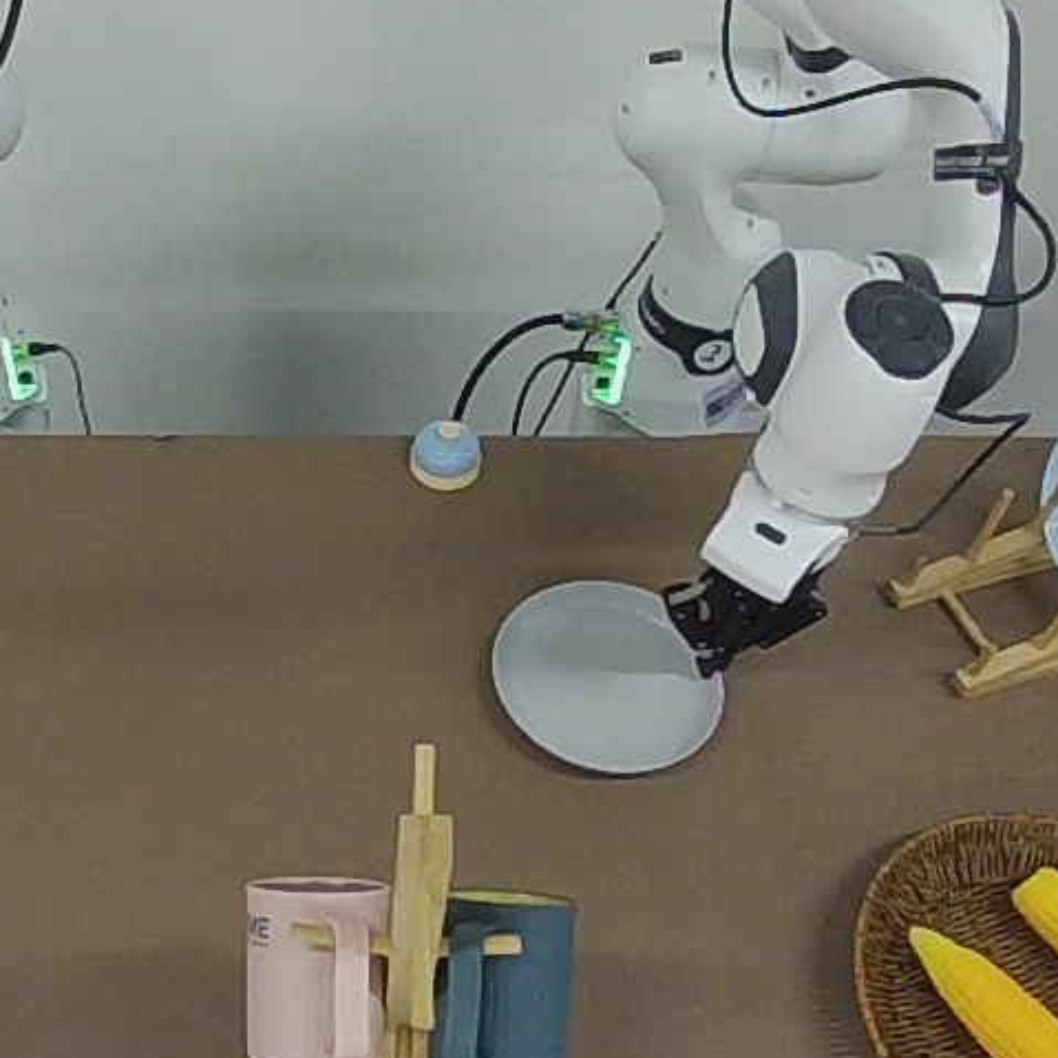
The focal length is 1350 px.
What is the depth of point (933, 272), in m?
0.894
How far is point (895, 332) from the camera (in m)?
0.805
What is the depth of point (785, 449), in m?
0.880
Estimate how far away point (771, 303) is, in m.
0.884
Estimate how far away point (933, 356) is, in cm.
80.4
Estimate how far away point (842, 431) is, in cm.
83.6
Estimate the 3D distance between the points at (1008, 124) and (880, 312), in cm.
18.1
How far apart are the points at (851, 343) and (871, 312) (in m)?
0.023
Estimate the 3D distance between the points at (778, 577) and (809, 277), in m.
0.196
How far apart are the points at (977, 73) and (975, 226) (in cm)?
9.3
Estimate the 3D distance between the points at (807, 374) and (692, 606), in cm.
22.6
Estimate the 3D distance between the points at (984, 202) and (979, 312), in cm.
7.1
